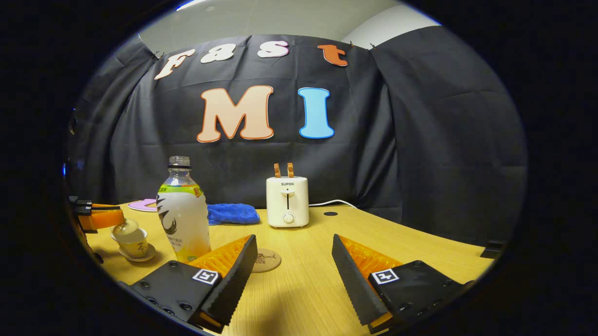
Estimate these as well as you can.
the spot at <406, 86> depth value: 63.2 centimetres
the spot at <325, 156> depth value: 72.6 centimetres
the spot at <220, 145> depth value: 66.4 centimetres
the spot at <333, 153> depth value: 72.8 centimetres
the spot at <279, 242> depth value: 34.4 centimetres
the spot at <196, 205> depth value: 13.3 centimetres
